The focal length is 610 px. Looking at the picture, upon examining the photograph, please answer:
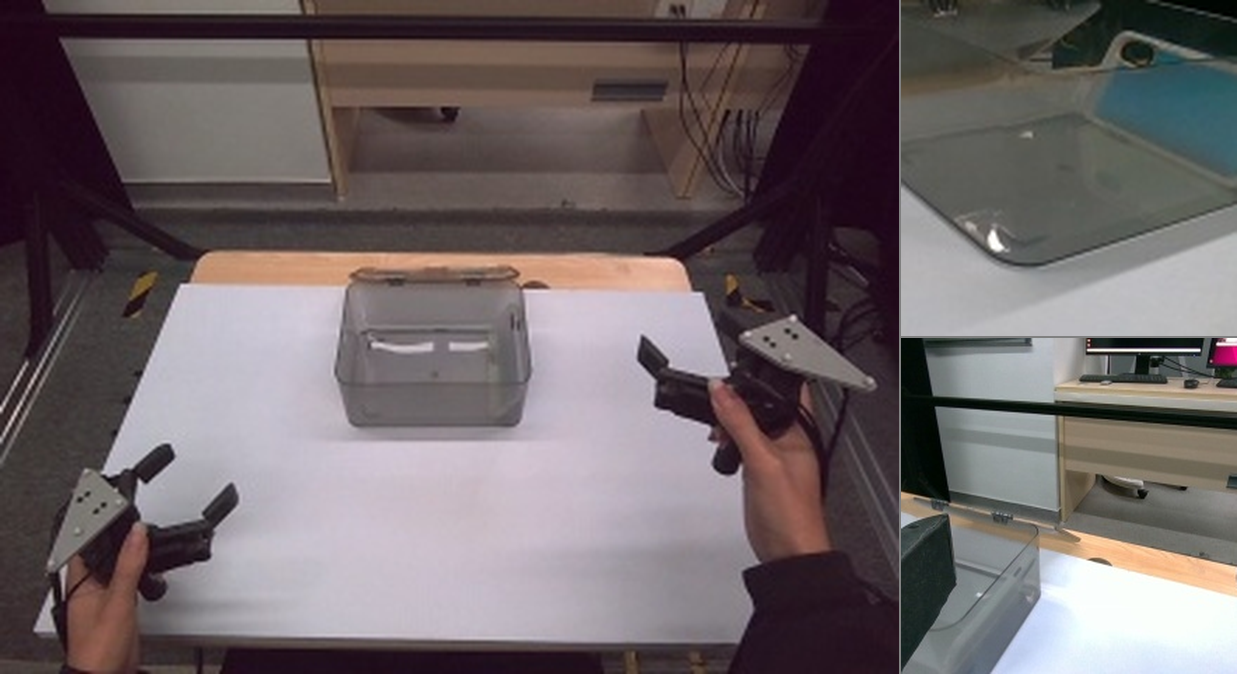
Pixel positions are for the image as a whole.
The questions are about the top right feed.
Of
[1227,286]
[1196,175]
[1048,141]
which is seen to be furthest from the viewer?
[1196,175]

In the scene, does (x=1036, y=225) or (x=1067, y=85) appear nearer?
(x=1067, y=85)

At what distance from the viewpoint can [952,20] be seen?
41.0 centimetres

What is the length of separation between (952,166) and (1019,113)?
6.2cm

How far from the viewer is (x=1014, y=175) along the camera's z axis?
0.924 ft

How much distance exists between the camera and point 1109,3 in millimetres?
502

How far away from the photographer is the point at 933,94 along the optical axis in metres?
0.31

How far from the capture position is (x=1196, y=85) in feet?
1.06

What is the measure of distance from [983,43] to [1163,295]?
22.5cm

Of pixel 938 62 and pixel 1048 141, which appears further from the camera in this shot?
pixel 938 62

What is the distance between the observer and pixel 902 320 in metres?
0.25

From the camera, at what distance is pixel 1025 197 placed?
28.1 cm

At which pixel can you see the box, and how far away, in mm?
(1076,138), 281 mm

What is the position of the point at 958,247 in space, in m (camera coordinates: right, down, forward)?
(-0.056, 0.041, 0.306)

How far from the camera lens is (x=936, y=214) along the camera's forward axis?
33.3cm

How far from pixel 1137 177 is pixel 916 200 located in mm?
122

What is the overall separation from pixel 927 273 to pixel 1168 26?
0.916 ft

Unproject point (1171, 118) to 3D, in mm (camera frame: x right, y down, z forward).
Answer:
(47, -24, 322)
